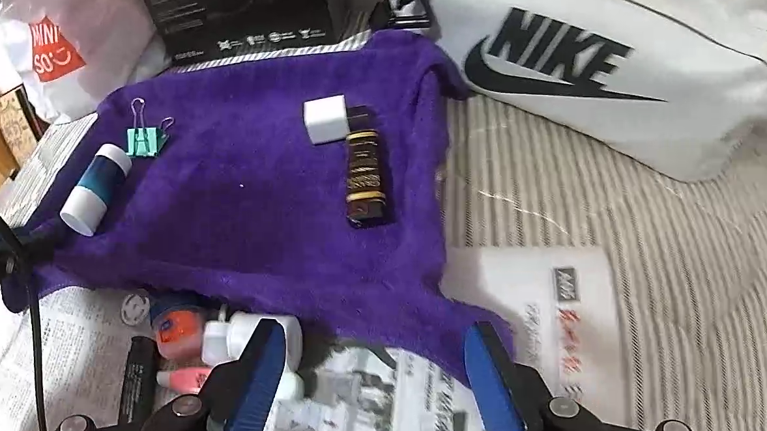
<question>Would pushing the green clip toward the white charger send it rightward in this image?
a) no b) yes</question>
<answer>b</answer>
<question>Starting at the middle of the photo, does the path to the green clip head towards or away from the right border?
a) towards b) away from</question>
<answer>b</answer>
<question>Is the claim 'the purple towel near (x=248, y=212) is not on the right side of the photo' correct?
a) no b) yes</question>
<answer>b</answer>
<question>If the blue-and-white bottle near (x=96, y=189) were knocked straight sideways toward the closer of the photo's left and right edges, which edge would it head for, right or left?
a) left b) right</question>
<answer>a</answer>
